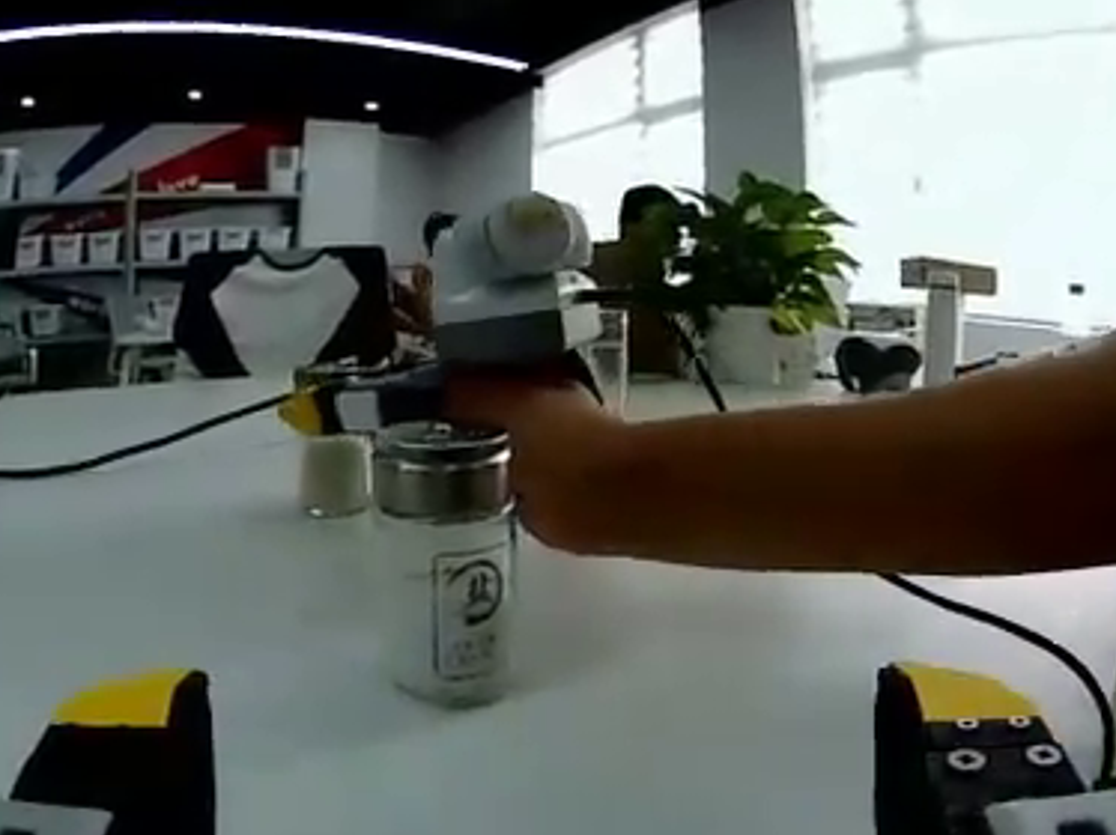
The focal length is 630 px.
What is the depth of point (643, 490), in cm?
22.8
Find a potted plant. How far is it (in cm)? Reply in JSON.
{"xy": [756, 263], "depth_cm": 97.2}
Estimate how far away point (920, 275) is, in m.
1.63
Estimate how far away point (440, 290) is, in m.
0.28
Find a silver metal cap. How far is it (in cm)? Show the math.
Location: (440, 472)
Endpoints: (374, 469), (505, 469)
Apparent size = 505 - 374 = 131 px
Physical size: about 3.9 cm
Depth = focal length * physical size / apparent size = 630 * 3.9 / 131 = 18.8 cm
